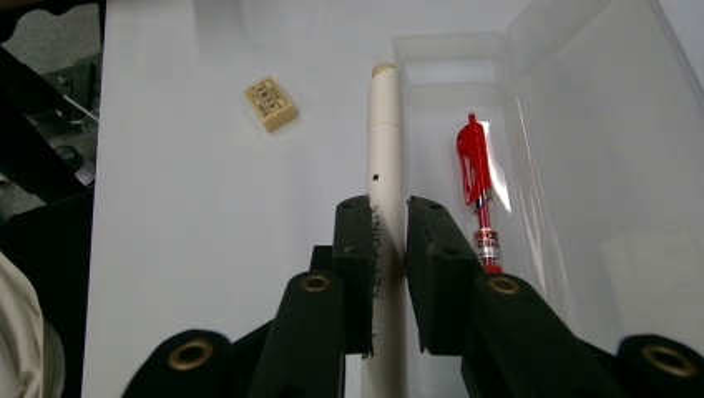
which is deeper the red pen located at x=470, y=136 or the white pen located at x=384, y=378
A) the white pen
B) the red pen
B
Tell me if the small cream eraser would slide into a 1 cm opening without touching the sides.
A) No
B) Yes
A
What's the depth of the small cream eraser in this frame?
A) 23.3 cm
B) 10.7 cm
A
